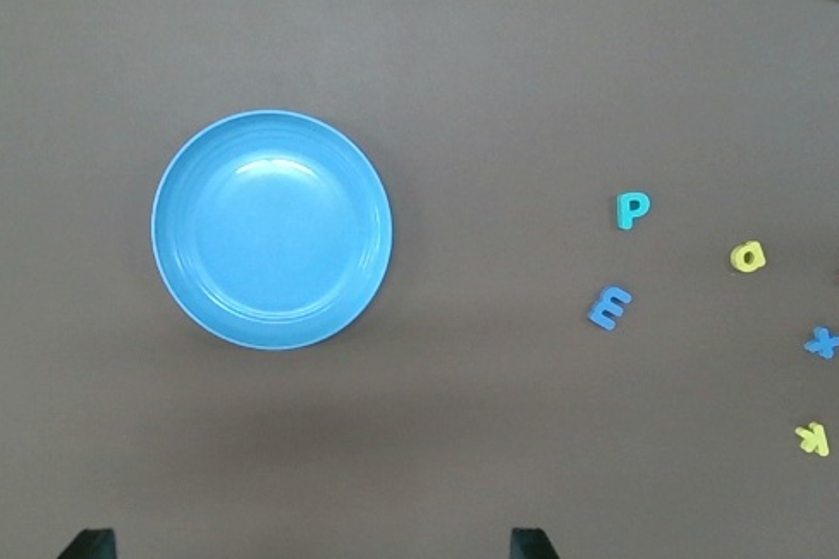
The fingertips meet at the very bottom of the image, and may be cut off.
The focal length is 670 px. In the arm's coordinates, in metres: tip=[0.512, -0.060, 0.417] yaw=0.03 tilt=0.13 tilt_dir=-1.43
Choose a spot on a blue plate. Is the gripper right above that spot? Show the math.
Blue plate: pixel (270, 224)
Where the gripper would land: (338, 261)
Offset right in the image ≈ -0.056 m
Offset up in the image ≈ 0.033 m
Image right, in the arm's axes = (cos(yaw), sin(yaw)) = (cos(0.03), sin(0.03)) = (1.000, 0.030)
Image up, in the arm's axes = (-sin(yaw), cos(yaw)) = (-0.030, 1.000)
Move = offset right · image right + offset up · image up = -0.056 · (1.000, 0.030) + 0.033 · (-0.030, 1.000) = (-0.057, 0.031) m
Target = tip + move = (0.512, -0.060) + (-0.057, 0.031) = (0.455, -0.029) m
Length of the move = √((-0.057)² + 0.031²) = 0.065 m
Lined up (within 0.02 m)? 0.065 ≥ 0.02, so no
